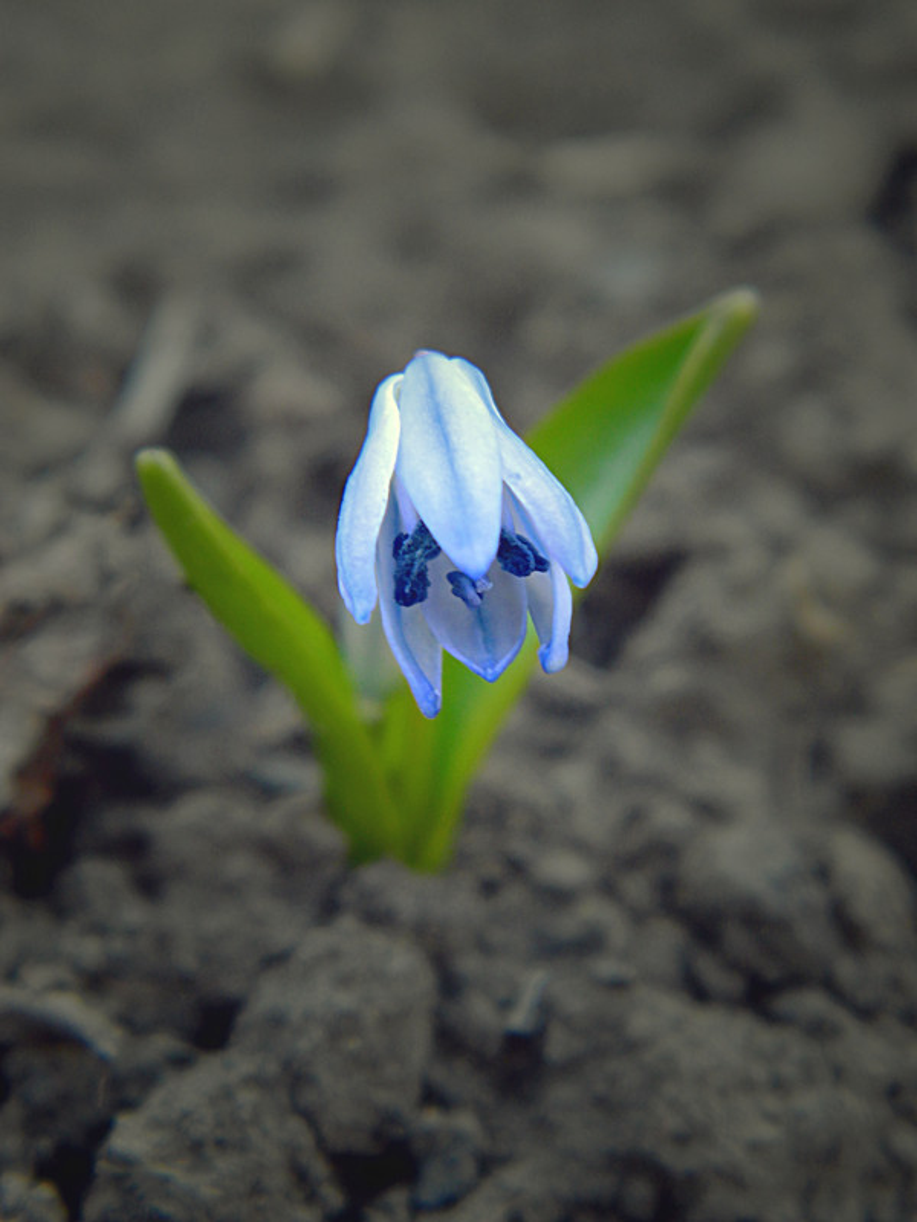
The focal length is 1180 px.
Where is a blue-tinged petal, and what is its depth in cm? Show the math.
Pixel: (369, 503)
Edges: (350, 613), (393, 375)
Apparent size = √((393 − 350)² + (613 − 375)²) = 242 px
Actual size ≈ 1.3 cm
Depth = focal length × actual size ÷ apparent size = 1180 × 1.3 ÷ 242 = 6.3 cm
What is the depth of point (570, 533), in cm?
6.5
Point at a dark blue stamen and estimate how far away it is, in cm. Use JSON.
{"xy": [413, 564], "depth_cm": 6.4}
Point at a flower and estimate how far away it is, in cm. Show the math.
Pixel: (456, 532)
Edges: (416, 355), (492, 678)
Apparent size = √((492 − 416)² + (678 − 355)²) = 332 px
Actual size ≈ 1.8 cm
Depth = focal length × actual size ÷ apparent size = 1180 × 1.8 ÷ 332 = 6.4 cm
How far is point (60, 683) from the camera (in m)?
0.095
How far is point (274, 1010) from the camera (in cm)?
8.5
